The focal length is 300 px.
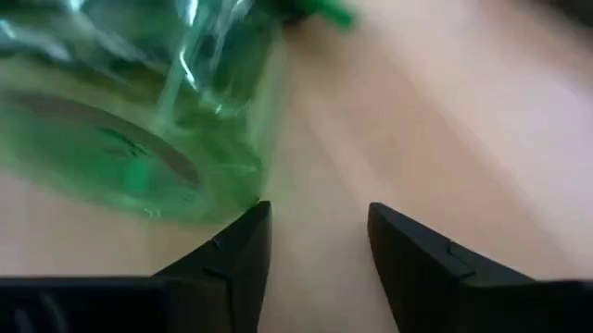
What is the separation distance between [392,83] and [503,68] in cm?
6.1

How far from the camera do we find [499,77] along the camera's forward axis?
0.508ft

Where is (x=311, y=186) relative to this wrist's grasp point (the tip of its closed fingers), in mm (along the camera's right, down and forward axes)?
(-3, -10, 16)

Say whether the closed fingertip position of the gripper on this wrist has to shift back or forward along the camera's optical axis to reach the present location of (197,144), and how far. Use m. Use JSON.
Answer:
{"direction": "forward", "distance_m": 0.022}

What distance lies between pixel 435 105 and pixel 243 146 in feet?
0.311

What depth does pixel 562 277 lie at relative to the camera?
0.334ft

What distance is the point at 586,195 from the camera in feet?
0.386

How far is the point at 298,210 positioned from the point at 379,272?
0.039 metres

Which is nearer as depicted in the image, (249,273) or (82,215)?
(249,273)

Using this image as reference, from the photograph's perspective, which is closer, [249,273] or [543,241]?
[249,273]

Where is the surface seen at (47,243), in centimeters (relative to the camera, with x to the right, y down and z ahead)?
(-9.7, 3.1, 11.6)

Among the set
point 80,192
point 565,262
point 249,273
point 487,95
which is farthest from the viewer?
point 487,95

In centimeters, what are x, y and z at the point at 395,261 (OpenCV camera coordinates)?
(2.8, 2.7, 8.3)

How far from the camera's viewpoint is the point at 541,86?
15.0 cm

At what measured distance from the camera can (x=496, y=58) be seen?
6.40 inches

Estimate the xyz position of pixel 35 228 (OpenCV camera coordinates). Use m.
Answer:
(-0.105, 0.025, 0.120)

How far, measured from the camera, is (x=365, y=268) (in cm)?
10.7

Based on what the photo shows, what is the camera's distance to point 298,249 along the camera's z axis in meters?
0.112

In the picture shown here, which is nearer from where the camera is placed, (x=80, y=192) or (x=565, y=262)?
(x=565, y=262)

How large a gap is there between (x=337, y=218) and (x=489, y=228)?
0.057 m

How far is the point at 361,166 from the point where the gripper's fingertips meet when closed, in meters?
0.033

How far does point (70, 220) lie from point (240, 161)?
73 millimetres

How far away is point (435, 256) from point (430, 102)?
0.339 feet

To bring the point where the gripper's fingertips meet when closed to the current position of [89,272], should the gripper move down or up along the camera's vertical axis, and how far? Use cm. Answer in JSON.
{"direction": "down", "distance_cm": 2.1}

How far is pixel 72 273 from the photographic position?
11.0 centimetres

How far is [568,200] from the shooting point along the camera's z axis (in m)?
0.117

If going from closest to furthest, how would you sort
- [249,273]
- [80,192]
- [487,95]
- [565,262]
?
1. [249,273]
2. [565,262]
3. [80,192]
4. [487,95]
